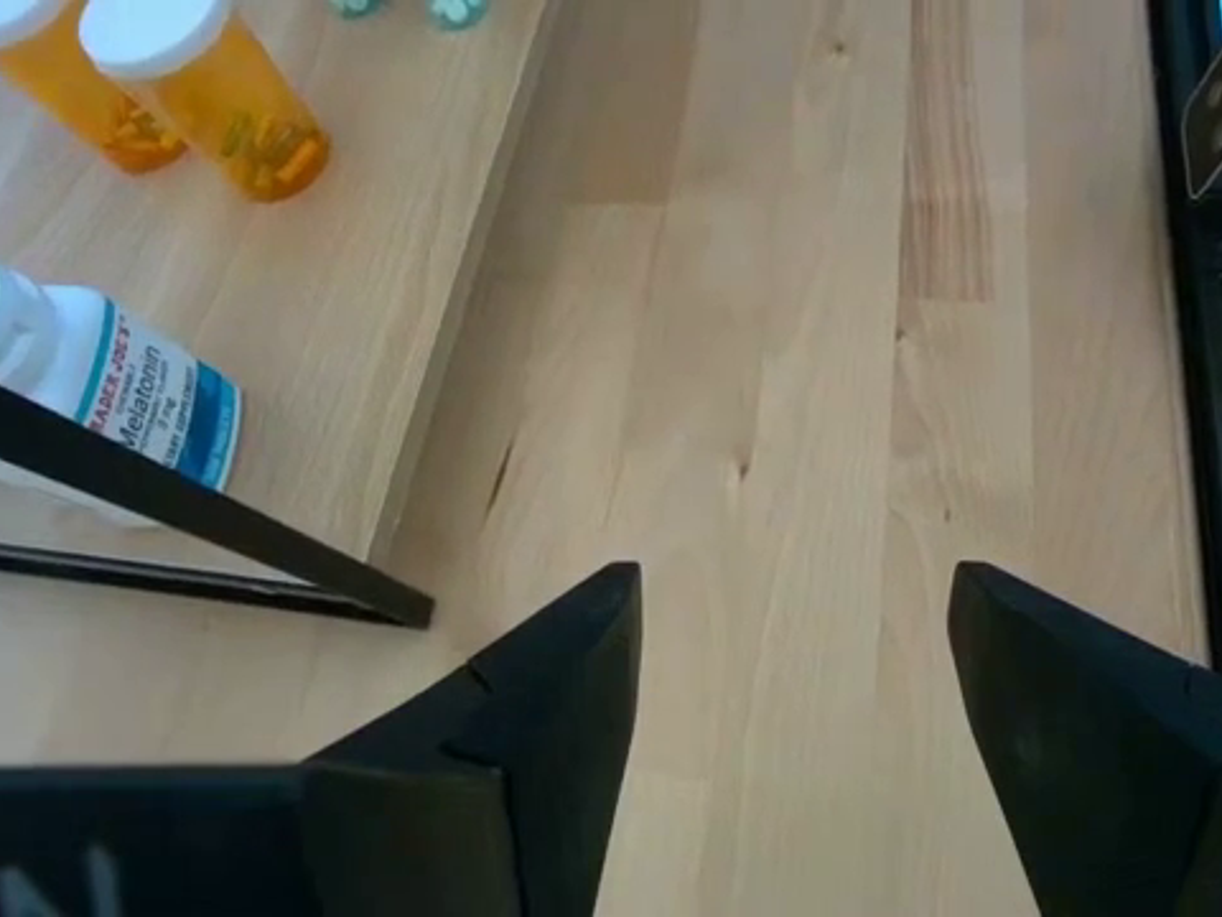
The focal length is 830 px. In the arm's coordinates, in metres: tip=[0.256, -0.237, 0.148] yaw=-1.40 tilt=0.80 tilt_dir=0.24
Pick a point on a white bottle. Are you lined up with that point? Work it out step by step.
White bottle: at (44, 340)
Where the gripper would land if lowered straight down: (792, 754)
Gap right in the image: about -0.178 m
Gap up in the image: about 0.086 m
Image right, in the arm's axes = (cos(yaw), sin(yaw)) = (cos(-1.40), sin(-1.40)) = (0.170, -0.985)
Image up, in the arm's axes = (-sin(yaw), cos(yaw)) = (0.985, 0.170)
Move = gap right * image right + gap up * image up = -0.178 * (0.170, -0.985) + 0.086 * (0.985, 0.170) = (0.054, 0.190) m
Goal = tip + move = (0.256, -0.237) + (0.054, 0.190) = (0.310, -0.047) m
Length of the move = sqrt(0.054^2 + 0.190^2) = 0.198 m
Lined up (within 0.02 m)? 0.198 >= 0.02, so no
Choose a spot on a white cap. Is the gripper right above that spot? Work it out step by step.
White cap: at (169, 42)
Where the gripper would land if lowered straight down: (792, 754)
Gap right in the image: about -0.178 m
Gap up in the image: about 0.192 m
Image right, in the arm's axes = (cos(yaw), sin(yaw)) = (cos(-1.40), sin(-1.40)) = (0.170, -0.985)
Image up, in the arm's axes = (-sin(yaw), cos(yaw)) = (0.985, 0.170)
Move = gap right * image right + gap up * image up = -0.178 * (0.170, -0.985) + 0.192 * (0.985, 0.170) = (0.159, 0.208) m
Goal = tip + move = (0.256, -0.237) + (0.159, 0.208) = (0.415, -0.029) m
Length of the move = sqrt(0.159^2 + 0.208^2) = 0.262 m
Lined up (within 0.02 m)? 0.262 >= 0.02, so no
